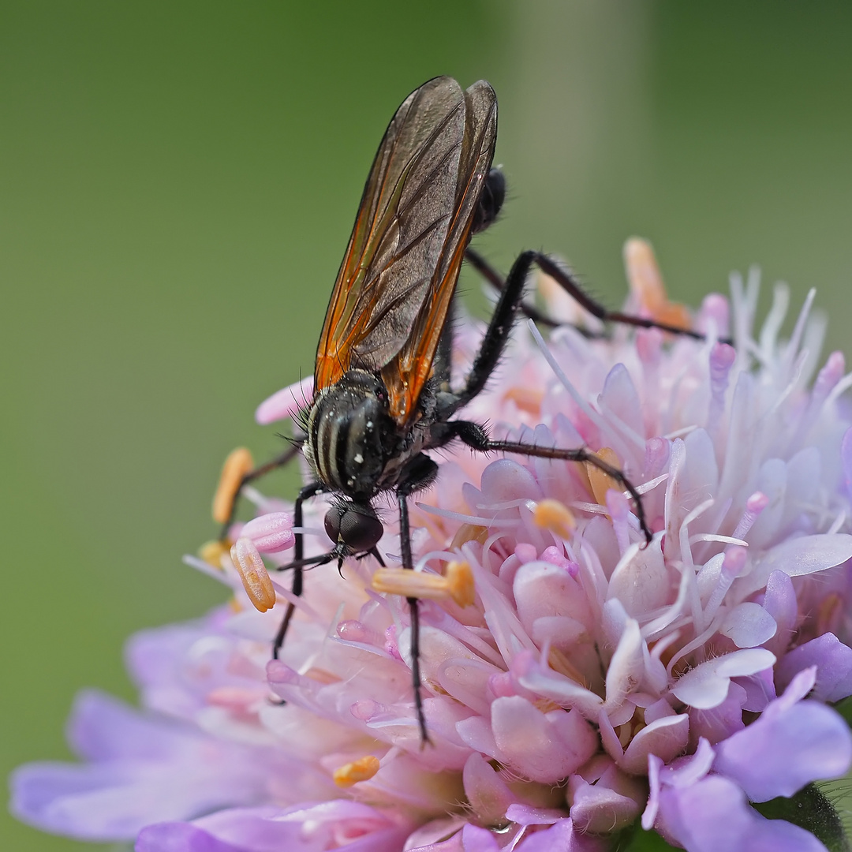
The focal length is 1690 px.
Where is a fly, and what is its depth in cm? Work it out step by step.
Location: (412, 332)
Endpoints: (422, 736), (457, 87)
Span in the image = sqrt((457 - 422)^2 + (736 - 87)^2) = 650 px
Physical span ≈ 1.5 cm
Distance from the camera = focal length * physical span / span in the image = 1690 * 1.5 / 650 = 3.9 cm
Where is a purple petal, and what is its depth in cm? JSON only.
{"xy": [134, 775], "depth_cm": 4.6}
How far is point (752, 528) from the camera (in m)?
0.039
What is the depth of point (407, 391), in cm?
3.9
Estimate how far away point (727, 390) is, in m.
0.041
